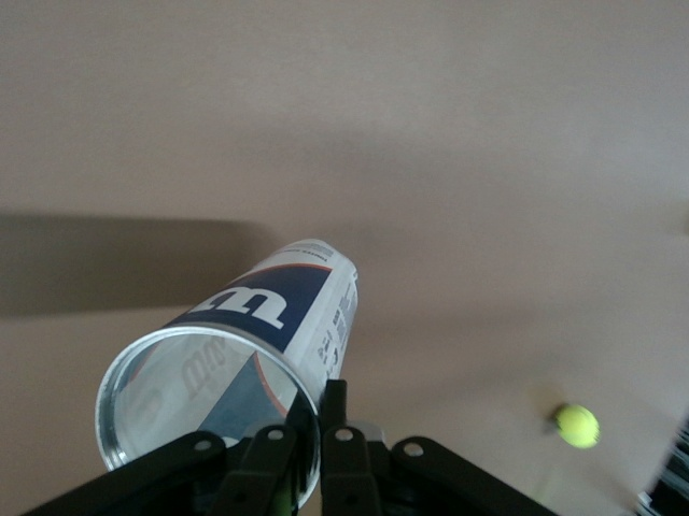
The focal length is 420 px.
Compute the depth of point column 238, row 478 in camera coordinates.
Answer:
~94 mm
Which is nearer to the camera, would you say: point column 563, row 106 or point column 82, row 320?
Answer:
point column 82, row 320
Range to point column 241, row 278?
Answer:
~186 mm
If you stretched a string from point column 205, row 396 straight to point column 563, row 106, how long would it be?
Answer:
~501 mm
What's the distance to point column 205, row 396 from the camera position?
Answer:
~183 mm
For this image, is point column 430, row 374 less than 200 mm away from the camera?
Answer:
nope
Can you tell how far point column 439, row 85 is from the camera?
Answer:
~399 mm
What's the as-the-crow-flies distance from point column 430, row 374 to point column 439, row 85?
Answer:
~348 mm
